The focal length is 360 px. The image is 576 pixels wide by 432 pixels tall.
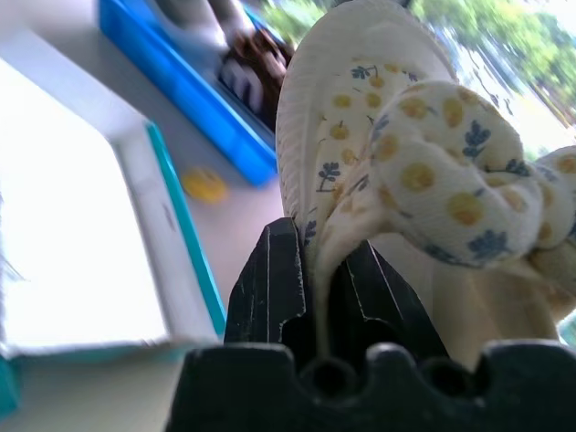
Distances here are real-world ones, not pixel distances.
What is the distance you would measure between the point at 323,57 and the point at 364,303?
0.266 ft

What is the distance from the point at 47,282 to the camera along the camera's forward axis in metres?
0.22

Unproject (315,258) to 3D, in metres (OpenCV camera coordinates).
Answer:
(0.006, 0.009, 0.073)

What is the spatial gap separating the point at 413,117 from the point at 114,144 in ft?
1.03

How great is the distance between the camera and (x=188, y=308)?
25.2 centimetres

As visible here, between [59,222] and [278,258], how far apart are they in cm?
24.2

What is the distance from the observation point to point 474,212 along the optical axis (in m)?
0.06

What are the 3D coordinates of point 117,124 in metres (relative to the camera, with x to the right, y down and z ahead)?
(-0.159, -0.085, 0.331)

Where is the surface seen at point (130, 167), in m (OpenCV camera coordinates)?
(-0.139, -0.043, 0.314)

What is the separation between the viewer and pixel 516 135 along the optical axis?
0.07m

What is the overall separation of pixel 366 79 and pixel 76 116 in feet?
1.00

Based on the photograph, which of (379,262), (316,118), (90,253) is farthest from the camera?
(90,253)

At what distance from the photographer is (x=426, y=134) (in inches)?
2.56

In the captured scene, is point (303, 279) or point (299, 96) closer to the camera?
point (303, 279)

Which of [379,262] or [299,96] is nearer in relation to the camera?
[379,262]

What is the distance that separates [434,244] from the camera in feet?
0.21

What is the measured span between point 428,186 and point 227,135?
38.7 cm

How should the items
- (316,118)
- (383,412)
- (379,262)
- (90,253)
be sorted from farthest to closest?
(90,253), (316,118), (379,262), (383,412)

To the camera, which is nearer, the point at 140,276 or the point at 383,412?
the point at 383,412

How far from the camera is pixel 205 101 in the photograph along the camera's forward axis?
0.42m

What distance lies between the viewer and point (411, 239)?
0.07m

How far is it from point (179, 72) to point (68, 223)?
0.24 metres

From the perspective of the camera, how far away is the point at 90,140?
312mm
